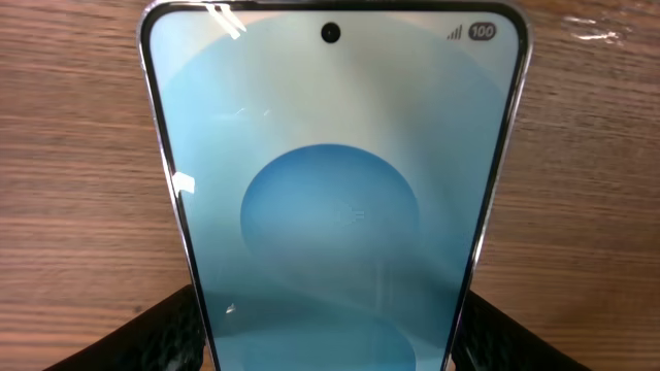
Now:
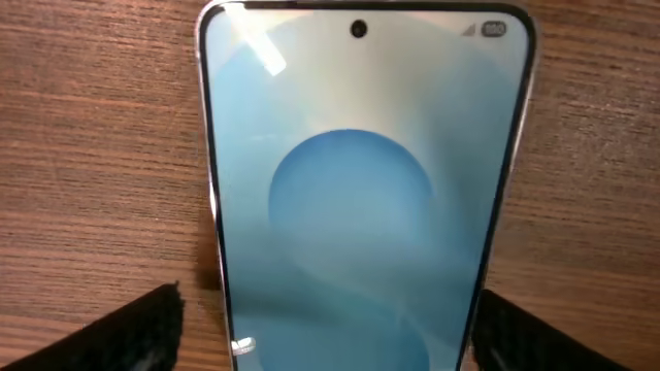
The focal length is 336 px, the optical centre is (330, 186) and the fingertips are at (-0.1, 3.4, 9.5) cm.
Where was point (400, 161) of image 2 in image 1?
[383, 173]
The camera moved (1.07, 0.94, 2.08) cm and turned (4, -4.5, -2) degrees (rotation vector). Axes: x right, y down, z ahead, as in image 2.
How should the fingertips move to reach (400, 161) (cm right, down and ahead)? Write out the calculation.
In image 1: (383, 173)
Lens distortion: small
Without the rotation = (383, 173) rotated by (-4, 4.5, 2) degrees = (410, 199)
Parallax in y = 199 − 161 = 38 px
Pixels from centre = 199 − 186 = 13 px
Depth = (focal length × move down − pixels from centre × move ahead) / parallax = (336 × 0.94 − 13 × 2.08) / 38 = (315.84 − 27.04) / 38 = 288.8 / 38 = 7.6 cm
Right of the camera = (x − centre x) × depth / focal length = (400 − 330) × 7.6 / 336 = 1.6 cm
Down from the camera = (y − centre y) × depth / focal length = (161 − 186) × 7.6 / 336 = -0.6 cm
Offset = (right, down, depth) − fingertips = (1.6, -0.6, 7.6) − (-0.1, 3.4, 9.5) = (1.7, -4.0, -1.9) cm
Between the fingers? no
